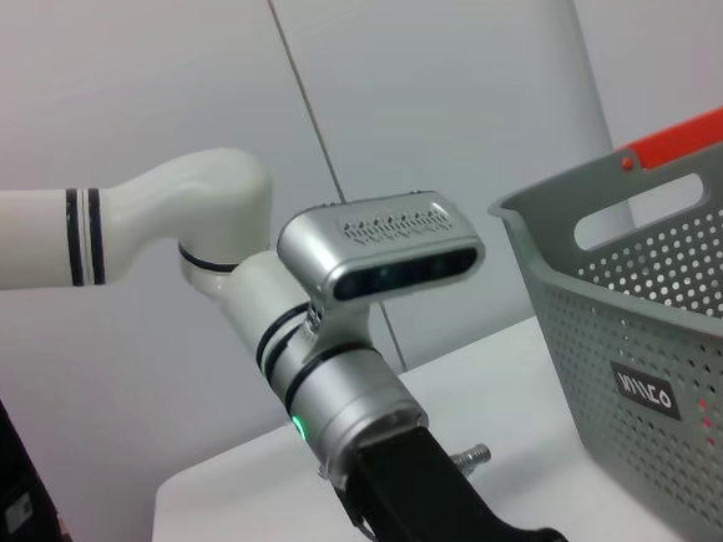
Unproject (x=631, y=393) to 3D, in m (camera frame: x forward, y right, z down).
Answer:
(0.397, 0.142, 0.065)

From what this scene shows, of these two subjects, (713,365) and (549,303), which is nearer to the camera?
(713,365)

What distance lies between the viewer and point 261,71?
0.732 metres

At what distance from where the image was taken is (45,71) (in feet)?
2.272

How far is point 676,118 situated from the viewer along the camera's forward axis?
74.3 centimetres

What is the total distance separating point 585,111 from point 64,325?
1.895 feet

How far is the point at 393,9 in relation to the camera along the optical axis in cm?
74.7

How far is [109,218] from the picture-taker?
0.477 metres

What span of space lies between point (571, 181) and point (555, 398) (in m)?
0.192

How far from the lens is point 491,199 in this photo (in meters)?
0.808

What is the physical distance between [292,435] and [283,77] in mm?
351

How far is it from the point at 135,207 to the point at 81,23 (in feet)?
0.985

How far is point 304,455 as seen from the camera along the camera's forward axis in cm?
69.3

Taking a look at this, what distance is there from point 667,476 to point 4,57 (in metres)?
0.631

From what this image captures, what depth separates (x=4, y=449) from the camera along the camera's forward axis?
875 mm

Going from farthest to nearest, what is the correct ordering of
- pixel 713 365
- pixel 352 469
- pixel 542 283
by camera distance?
1. pixel 542 283
2. pixel 352 469
3. pixel 713 365

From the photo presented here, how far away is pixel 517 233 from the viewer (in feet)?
1.469

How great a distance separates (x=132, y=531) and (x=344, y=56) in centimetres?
52.5

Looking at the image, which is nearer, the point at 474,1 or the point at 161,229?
the point at 161,229

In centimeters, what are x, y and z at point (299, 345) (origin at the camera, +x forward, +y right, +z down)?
(42.0, -3.4, 4.2)

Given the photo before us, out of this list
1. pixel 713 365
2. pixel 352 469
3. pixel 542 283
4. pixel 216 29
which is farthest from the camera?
pixel 216 29

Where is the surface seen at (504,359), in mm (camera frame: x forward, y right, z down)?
(737, 140, 87)

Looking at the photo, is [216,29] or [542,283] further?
[216,29]
